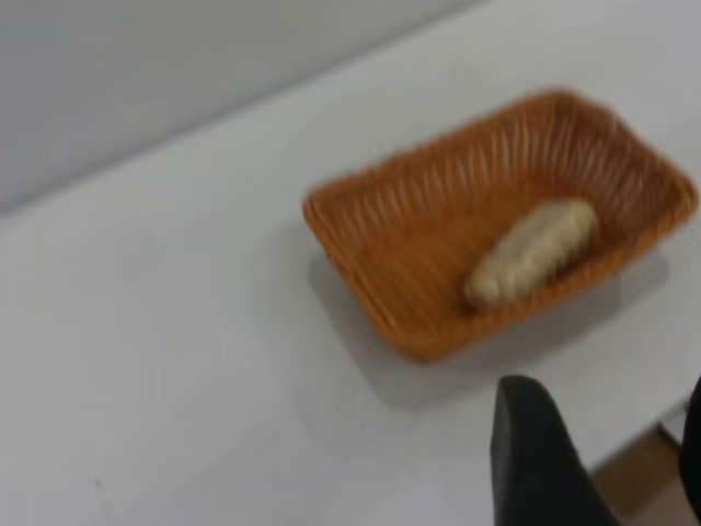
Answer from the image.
How much distance separates the camera from pixel (159, 415)? In cm, please. Leave out the unit.
56.6
In this picture, how far from the camera is pixel (78, 220)? In cm, please. Leave out the unit.
73.6
Pixel (336, 202) — depth? In cm, please. Leave out the unit.
60.1
For this image, is pixel (642, 347) less than 83 centimetres away from the camera? Return a boolean.
True
Give an estimate of the distance between pixel (642, 347) and pixel (78, 220). In cm, please. Leave out the unit.
58.0
